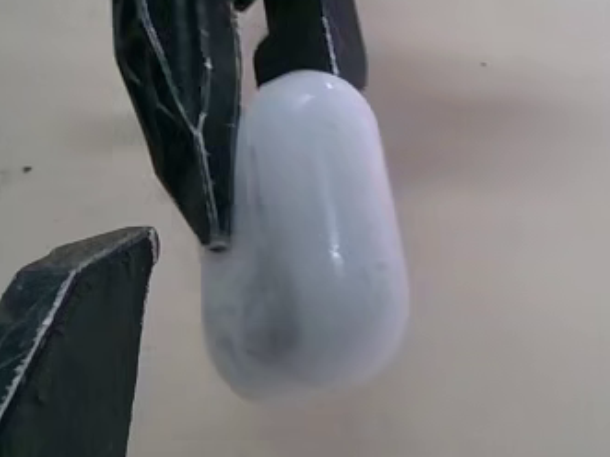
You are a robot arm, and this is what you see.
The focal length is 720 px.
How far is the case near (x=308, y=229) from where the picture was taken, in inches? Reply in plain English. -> The depth of the case near (x=308, y=229) is 4.3in.
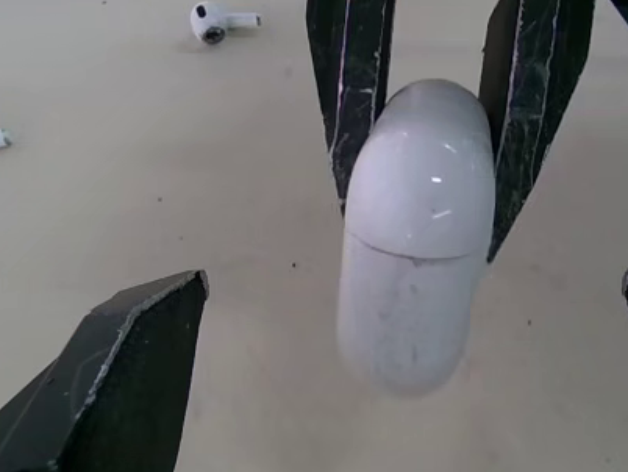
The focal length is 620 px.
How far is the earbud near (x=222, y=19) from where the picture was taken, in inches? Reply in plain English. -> The depth of the earbud near (x=222, y=19) is 10.4in.
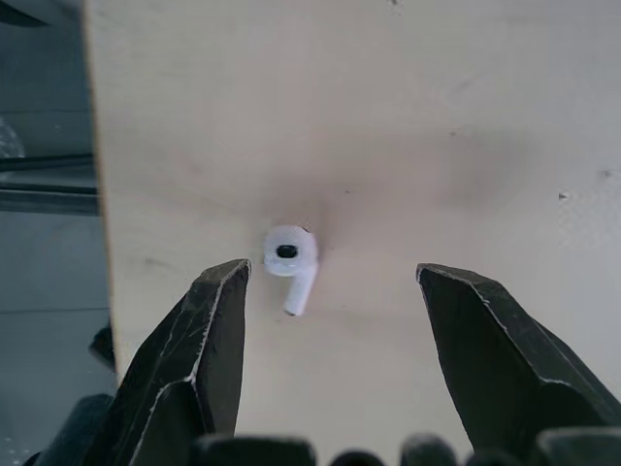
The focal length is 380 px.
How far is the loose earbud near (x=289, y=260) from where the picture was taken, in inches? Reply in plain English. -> The depth of the loose earbud near (x=289, y=260) is 4.4in.
